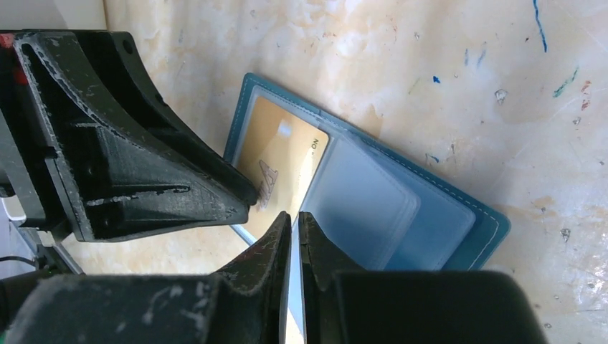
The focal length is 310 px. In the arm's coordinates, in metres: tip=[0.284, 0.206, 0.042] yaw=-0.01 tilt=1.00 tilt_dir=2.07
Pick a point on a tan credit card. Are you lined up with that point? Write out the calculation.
Tan credit card: pixel (285, 143)
Spot straight below the gripper: (323, 210)
Error right in the image ≈ -0.023 m
Error up in the image ≈ 0.036 m
Image right, in the arm's axes = (cos(yaw), sin(yaw)) = (cos(-0.01), sin(-0.01)) = (1.000, -0.010)
Image up, in the arm's axes = (-sin(yaw), cos(yaw)) = (0.010, 1.000)
Move = error right × image right + error up × image up = -0.023 × (1.000, -0.010) + 0.036 × (0.010, 1.000) = (-0.023, 0.036) m
Goal = tip + move = (0.284, 0.206) + (-0.023, 0.036) = (0.261, 0.242) m
Length of the move = √((-0.023)² + 0.036²) = 0.043 m
Lined up (within 0.02 m)? 0.043 ≥ 0.02, so no
